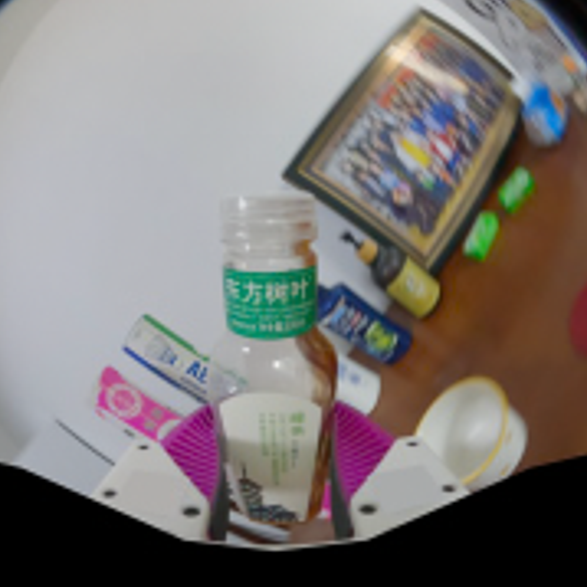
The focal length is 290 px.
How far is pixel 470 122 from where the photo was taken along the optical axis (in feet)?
1.36

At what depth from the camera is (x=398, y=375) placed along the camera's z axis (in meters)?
0.44

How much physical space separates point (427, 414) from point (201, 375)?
0.28 m

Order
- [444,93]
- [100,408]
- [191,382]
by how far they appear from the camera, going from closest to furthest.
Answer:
[100,408] → [191,382] → [444,93]

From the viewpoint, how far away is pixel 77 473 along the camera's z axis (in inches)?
34.53

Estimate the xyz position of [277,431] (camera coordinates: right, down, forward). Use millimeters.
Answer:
(-6, 52, 100)

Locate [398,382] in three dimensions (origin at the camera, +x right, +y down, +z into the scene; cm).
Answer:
(17.3, 14.4, 43.1)

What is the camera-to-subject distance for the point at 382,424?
399 millimetres

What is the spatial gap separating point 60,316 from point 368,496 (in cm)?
91.7

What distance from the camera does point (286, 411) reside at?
9.8 centimetres

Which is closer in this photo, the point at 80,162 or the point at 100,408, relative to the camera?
the point at 100,408

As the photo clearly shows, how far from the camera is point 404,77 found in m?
0.42

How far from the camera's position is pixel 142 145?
1.672ft

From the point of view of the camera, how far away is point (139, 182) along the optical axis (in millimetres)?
536

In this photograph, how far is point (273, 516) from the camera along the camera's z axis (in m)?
0.12

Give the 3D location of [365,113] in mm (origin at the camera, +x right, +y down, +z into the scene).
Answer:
(143, -342, 455)

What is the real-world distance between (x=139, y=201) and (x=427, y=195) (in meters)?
0.60

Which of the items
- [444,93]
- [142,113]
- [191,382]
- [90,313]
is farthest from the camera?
[90,313]

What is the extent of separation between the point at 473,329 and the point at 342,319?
7.97 inches

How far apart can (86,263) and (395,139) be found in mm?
765

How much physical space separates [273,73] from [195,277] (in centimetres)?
48.3

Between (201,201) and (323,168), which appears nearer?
(323,168)

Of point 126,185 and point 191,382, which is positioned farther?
point 126,185
